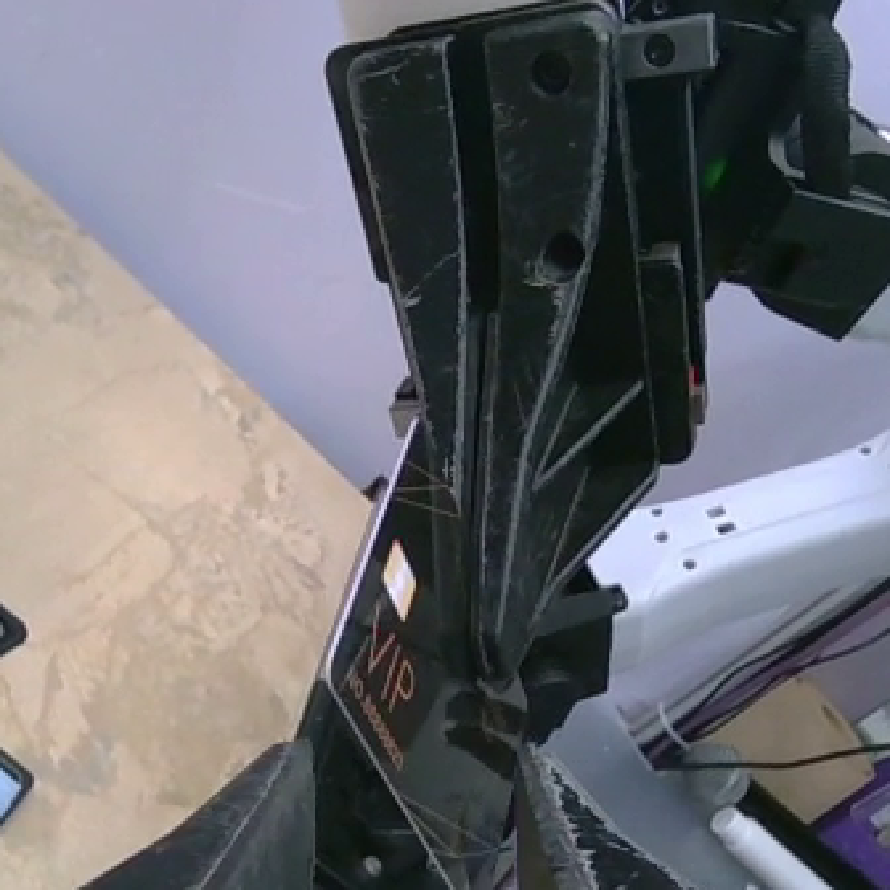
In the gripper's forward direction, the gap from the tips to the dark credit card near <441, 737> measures 2.1 cm.
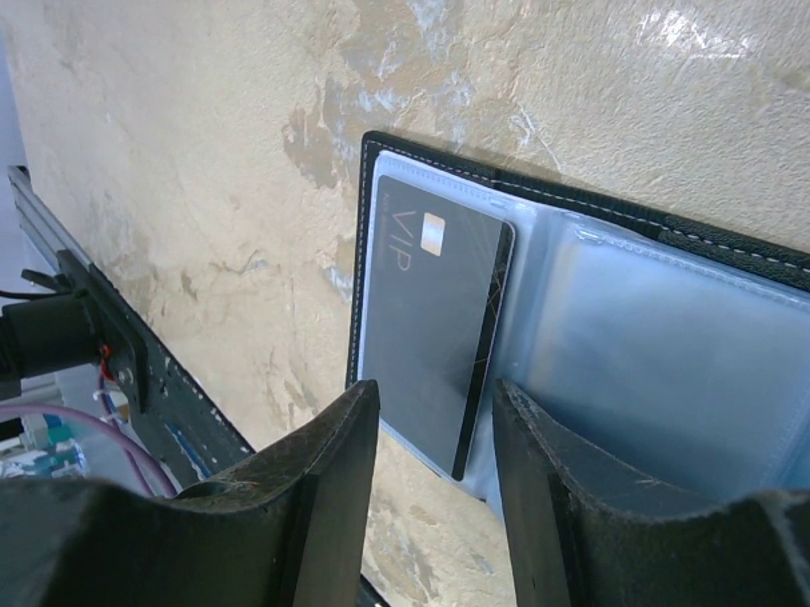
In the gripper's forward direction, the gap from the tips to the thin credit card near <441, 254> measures 3.0 cm.
